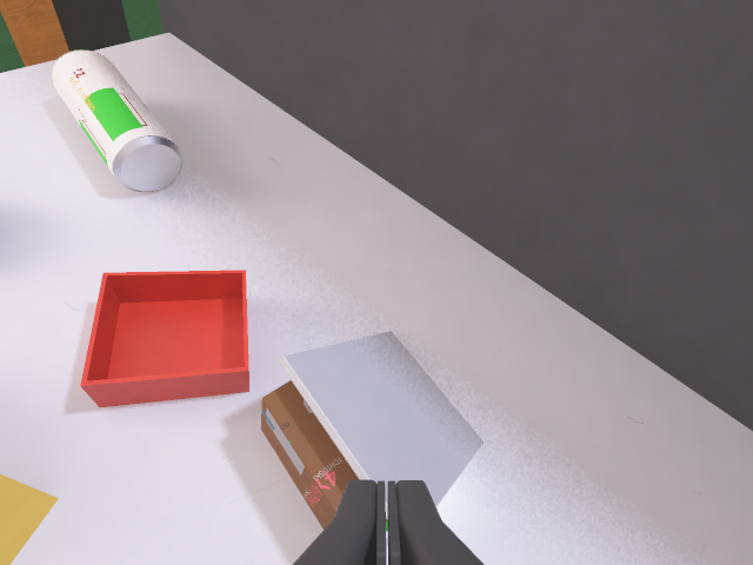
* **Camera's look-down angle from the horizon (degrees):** 52
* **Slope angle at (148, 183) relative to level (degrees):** 90
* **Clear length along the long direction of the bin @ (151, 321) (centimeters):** 8
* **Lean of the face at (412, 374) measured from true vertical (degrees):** 55
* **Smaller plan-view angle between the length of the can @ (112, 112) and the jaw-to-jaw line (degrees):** 49
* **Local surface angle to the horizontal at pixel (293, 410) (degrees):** 0
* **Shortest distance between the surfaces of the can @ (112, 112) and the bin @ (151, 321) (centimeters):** 10
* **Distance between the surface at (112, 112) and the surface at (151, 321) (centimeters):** 17
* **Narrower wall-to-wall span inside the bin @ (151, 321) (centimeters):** 7
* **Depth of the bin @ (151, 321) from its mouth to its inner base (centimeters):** 3
